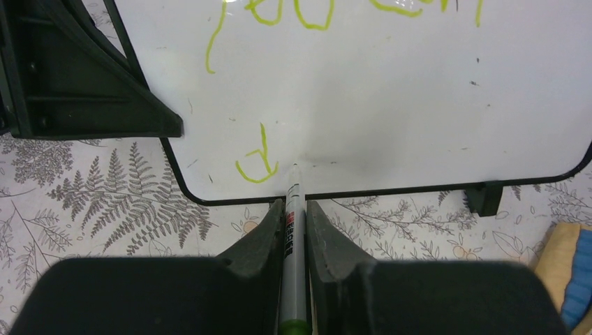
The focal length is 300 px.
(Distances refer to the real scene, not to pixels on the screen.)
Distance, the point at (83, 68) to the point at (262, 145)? 11.5cm.
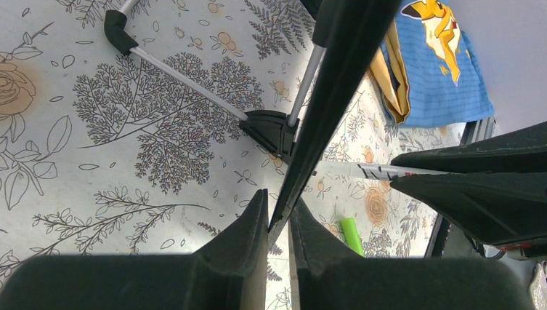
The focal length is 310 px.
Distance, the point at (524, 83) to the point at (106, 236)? 83.2cm.
